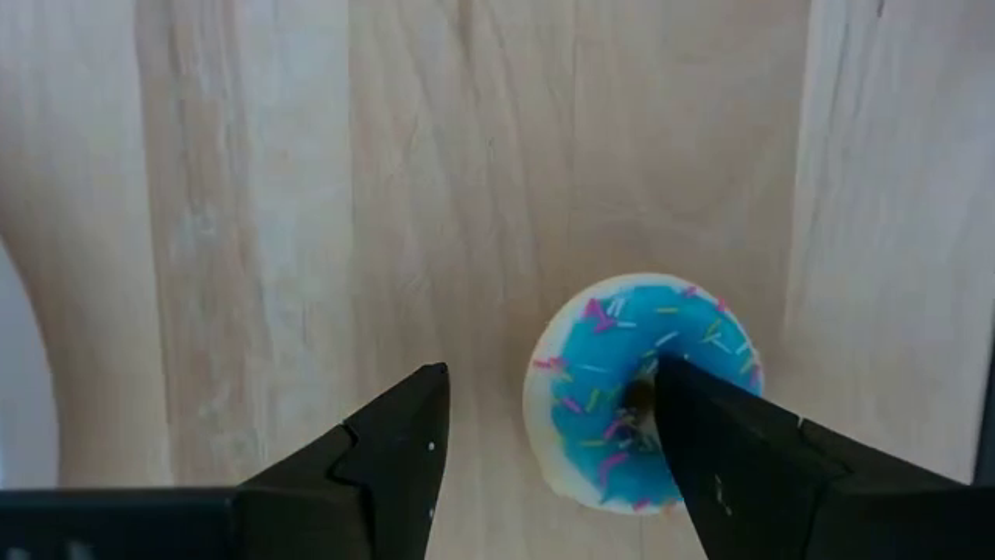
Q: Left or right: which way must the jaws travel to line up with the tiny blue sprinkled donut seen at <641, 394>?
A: Right, no doubt.
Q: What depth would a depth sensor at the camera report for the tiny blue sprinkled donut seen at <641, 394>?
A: It's about 4.2 inches away.
